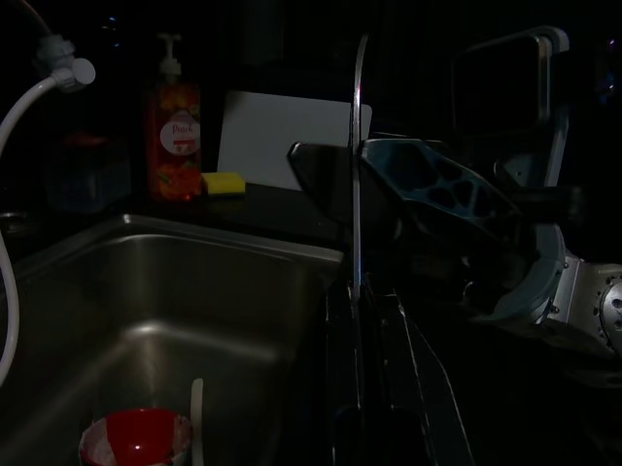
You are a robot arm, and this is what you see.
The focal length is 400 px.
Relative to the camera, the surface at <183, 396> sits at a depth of 57 cm.
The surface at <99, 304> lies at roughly 57 cm from the camera.
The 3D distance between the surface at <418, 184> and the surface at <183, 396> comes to 57 cm.
